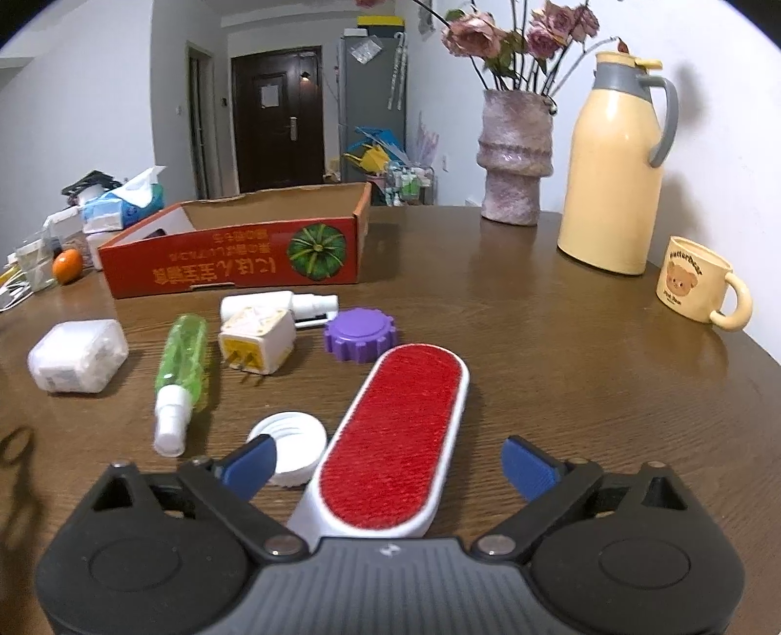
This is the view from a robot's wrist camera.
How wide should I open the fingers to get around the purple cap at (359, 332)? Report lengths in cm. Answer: roughly 5.3 cm
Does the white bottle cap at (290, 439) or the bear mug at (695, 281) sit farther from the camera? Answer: The bear mug is deeper.
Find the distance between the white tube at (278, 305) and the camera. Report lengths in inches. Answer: Somewhere near 10.8 in.
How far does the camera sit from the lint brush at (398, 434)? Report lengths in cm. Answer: About 16.3 cm from the camera.
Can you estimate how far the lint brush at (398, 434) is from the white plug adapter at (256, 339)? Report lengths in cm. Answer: They're about 11.9 cm apart.
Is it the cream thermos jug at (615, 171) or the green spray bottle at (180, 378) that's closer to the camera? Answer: The green spray bottle is nearer.
